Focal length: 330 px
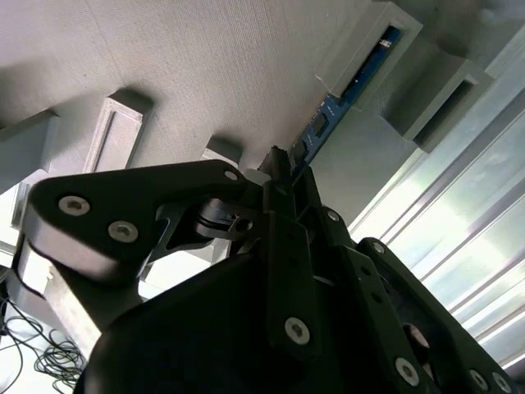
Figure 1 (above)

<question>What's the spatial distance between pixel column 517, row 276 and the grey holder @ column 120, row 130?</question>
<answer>Approximately 249 millimeters</answer>
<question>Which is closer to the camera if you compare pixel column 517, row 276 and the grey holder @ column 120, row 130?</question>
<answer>The grey holder @ column 120, row 130</answer>
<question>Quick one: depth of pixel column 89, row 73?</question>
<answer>Approximately 143 millimeters</answer>
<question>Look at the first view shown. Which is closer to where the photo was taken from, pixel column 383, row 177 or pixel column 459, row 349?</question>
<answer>Pixel column 459, row 349</answer>
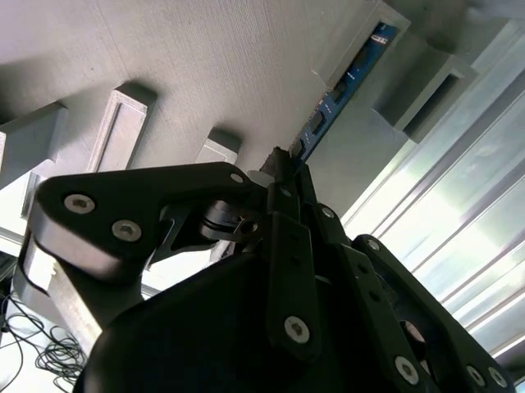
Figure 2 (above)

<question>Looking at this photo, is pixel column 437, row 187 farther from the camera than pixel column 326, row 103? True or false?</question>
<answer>True</answer>
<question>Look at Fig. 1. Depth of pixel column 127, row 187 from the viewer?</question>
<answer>Approximately 88 millimeters</answer>
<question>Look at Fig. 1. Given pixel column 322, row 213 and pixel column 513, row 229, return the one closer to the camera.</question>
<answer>Pixel column 322, row 213</answer>
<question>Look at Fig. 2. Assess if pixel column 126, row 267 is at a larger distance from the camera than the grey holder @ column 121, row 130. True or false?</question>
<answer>False</answer>
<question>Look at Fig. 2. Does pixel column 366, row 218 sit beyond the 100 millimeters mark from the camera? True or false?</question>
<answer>True</answer>
